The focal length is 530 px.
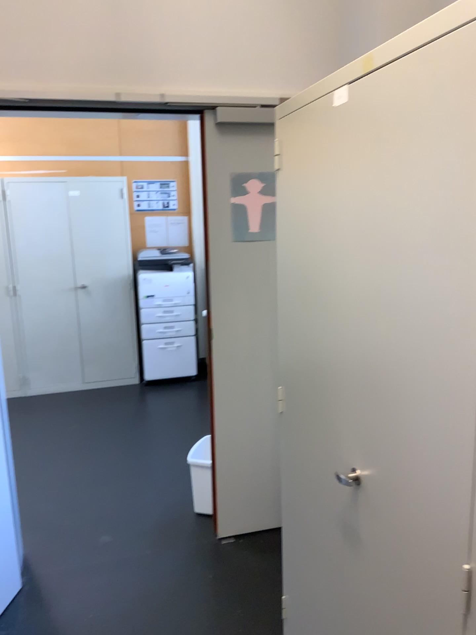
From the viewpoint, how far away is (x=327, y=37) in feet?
7.52

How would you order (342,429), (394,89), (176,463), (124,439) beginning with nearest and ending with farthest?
(394,89) → (342,429) → (176,463) → (124,439)

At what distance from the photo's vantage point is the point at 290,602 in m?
1.92

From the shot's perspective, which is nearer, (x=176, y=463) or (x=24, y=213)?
(x=176, y=463)

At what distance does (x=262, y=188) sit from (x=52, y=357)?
10.3ft

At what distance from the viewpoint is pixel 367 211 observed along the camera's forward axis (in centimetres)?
113

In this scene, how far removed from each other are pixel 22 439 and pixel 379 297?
339 cm

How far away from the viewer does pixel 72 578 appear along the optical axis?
233 cm

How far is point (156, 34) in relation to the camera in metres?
2.14

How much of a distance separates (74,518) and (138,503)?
0.34m

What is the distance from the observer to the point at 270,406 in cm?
259

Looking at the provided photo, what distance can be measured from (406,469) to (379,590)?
377mm

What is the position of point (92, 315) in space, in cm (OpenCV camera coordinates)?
(-131, 4, 479)

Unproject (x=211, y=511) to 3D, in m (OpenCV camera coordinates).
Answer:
(-0.13, 0.98, 2.59)

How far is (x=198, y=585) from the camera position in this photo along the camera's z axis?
7.44 feet

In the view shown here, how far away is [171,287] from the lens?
4.81m

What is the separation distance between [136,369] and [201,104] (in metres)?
3.17

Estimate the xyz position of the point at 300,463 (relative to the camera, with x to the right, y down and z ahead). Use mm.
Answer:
(207, 503, 1742)

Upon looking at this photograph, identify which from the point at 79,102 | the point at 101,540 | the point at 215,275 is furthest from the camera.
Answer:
the point at 101,540

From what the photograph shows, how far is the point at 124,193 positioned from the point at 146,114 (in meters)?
2.57

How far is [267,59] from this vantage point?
7.38 feet

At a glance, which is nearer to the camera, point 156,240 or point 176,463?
point 176,463
